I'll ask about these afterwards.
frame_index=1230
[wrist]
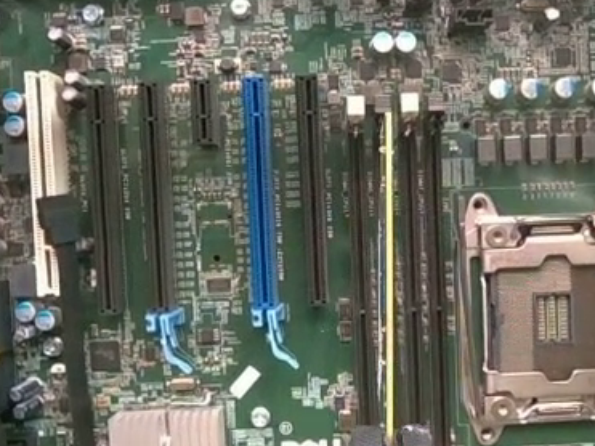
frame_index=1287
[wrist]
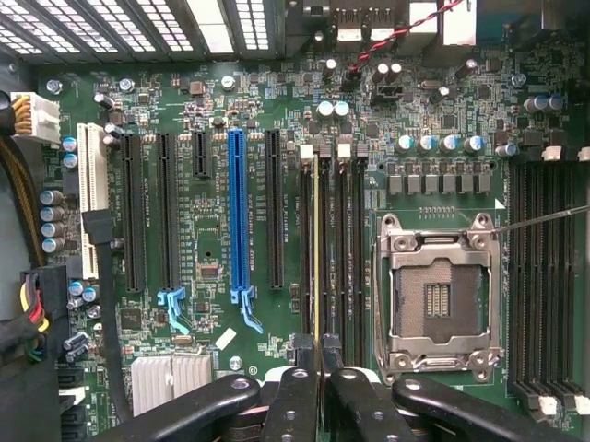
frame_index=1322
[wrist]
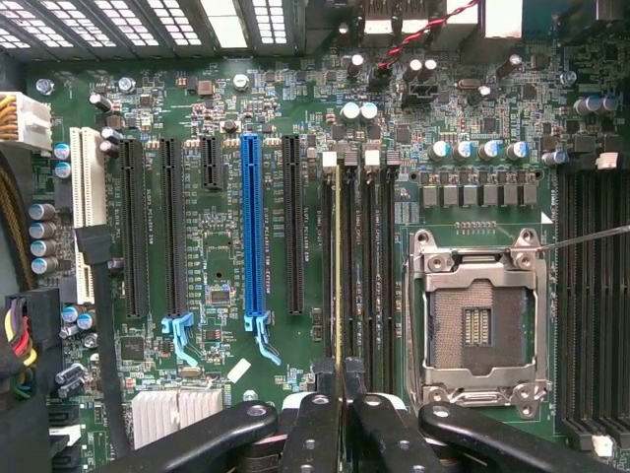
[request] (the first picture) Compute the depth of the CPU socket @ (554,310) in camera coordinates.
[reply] Approx. 0.248 meters
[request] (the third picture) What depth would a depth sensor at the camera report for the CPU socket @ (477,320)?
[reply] Approx. 0.203 meters
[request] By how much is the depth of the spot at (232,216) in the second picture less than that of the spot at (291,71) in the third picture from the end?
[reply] 0.050 meters
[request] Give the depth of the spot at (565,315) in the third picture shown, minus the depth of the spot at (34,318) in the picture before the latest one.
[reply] 0.037 meters
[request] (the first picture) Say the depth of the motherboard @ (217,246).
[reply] Approx. 0.259 meters
